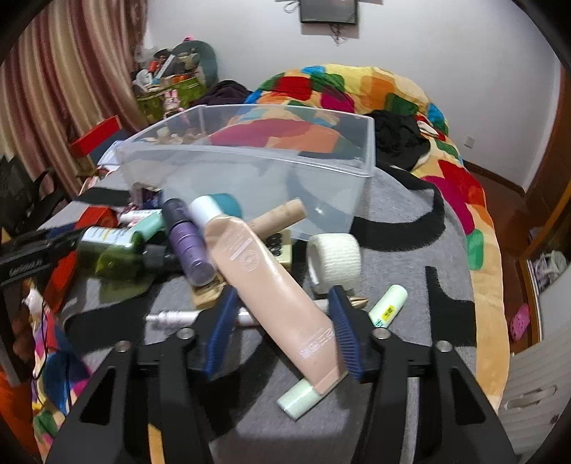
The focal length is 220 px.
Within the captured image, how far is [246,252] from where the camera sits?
12.7 centimetres

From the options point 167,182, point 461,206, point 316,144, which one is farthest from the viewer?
point 461,206

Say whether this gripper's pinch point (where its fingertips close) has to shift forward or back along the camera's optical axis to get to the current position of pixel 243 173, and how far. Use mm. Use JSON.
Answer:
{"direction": "forward", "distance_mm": 21}

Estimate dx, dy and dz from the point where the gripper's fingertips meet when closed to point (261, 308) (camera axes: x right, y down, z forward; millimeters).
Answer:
(-11, 0, -19)

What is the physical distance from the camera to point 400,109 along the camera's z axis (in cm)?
64.2

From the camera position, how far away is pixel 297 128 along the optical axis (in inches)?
10.27

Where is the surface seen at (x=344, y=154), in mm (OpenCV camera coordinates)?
(83, -108, 264)

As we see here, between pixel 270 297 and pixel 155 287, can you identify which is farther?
pixel 155 287

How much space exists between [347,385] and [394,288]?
0.226 feet

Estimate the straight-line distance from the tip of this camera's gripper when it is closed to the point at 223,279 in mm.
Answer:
40

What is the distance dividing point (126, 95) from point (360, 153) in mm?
2002

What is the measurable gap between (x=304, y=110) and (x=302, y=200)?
160 mm

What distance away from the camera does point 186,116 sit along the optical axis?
0.26m

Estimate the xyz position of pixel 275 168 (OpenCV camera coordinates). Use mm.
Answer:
(-3, -44, 138)

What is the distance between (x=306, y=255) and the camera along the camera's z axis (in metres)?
0.16

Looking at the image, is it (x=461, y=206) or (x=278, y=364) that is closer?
(x=278, y=364)

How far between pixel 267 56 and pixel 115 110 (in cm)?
130.5

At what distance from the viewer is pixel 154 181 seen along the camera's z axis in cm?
19.6

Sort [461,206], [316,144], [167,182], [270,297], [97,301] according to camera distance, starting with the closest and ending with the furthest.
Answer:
[270,297], [97,301], [167,182], [316,144], [461,206]

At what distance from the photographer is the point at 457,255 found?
0.527ft

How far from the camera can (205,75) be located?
4.467 ft

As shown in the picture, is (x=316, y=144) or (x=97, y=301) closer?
(x=97, y=301)

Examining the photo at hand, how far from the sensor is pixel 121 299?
5.31 inches

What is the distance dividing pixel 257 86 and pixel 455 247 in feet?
6.19

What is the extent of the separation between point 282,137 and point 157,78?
73.33 inches

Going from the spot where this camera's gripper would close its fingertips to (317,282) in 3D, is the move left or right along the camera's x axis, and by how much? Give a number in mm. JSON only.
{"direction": "right", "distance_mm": 23}

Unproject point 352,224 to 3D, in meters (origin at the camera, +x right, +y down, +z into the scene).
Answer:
(0.065, -0.011, 0.193)
